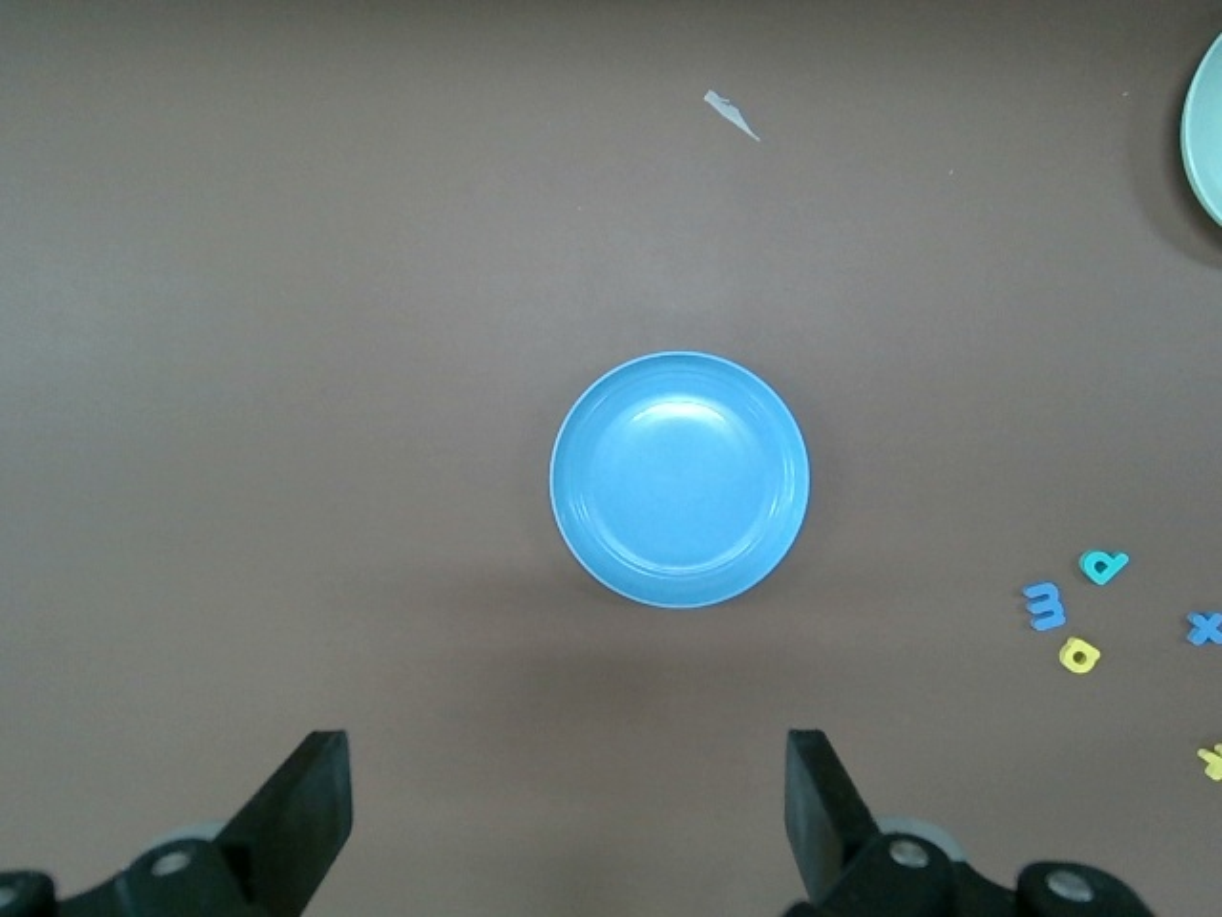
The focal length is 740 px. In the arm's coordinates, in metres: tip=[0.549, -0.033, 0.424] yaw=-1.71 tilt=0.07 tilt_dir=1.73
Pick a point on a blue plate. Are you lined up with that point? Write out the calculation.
Blue plate: pixel (680, 469)
Spot straight below the gripper: (638, 488)
Offset right in the image ≈ 0.034 m
Offset up in the image ≈ 0.015 m
Image right, in the arm's axes = (cos(yaw), sin(yaw)) = (cos(-1.71), sin(-1.71)) = (-0.139, -0.990)
Image up, in the arm's axes = (-sin(yaw), cos(yaw)) = (0.990, -0.139)
Move = offset right × image right + offset up × image up = 0.034 × (-0.139, -0.990) + 0.015 × (0.990, -0.139) = (0.010, -0.036) m
New position = tip + move = (0.549, -0.033) + (0.010, -0.036) = (0.559, -0.069) m
Length of the move = √(0.010² + (-0.036)²) = 0.037 m
Lined up (within 0.02 m)? 0.037 ≥ 0.02, so no
